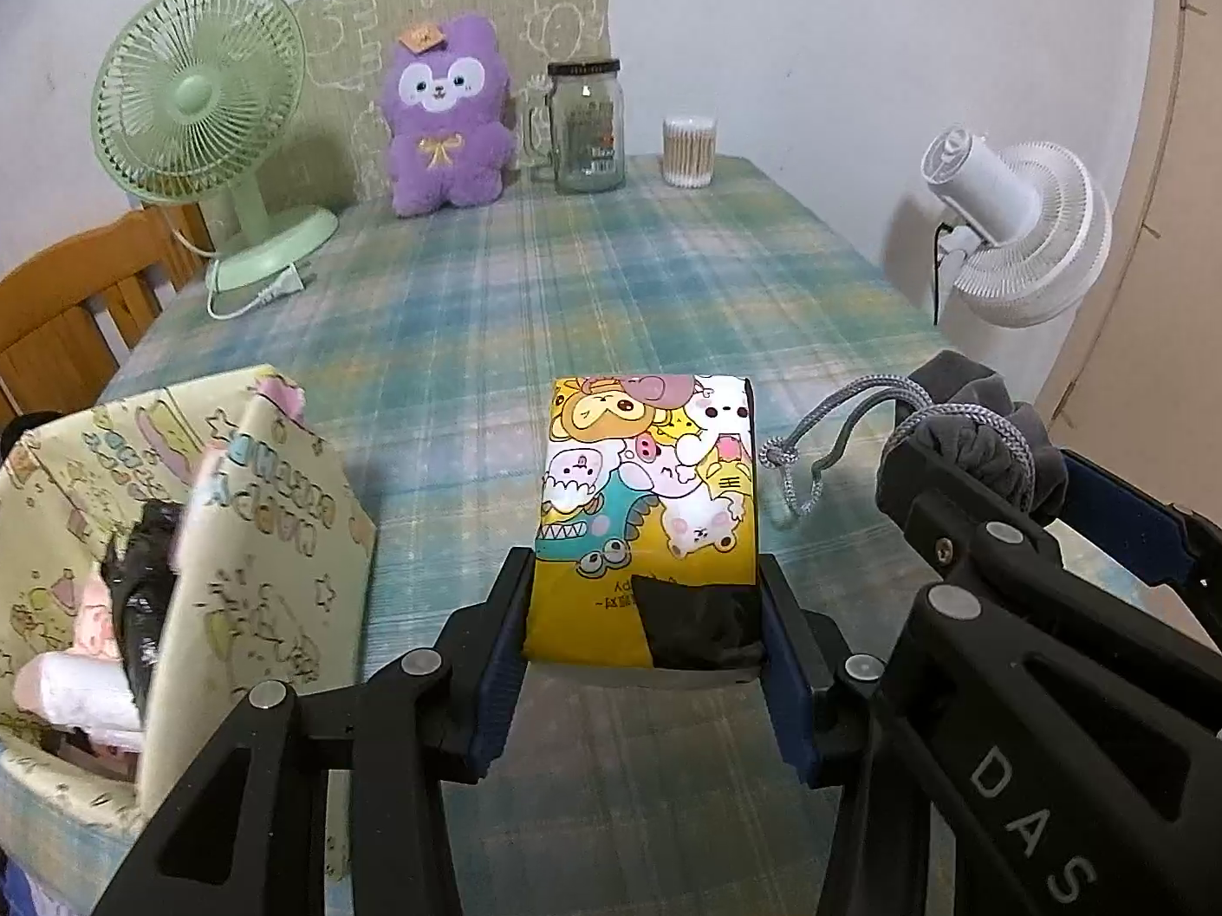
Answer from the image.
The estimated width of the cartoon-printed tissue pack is 4.6 centimeters.
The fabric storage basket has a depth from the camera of 14.0 centimeters.
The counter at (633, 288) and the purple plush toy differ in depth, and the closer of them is the counter.
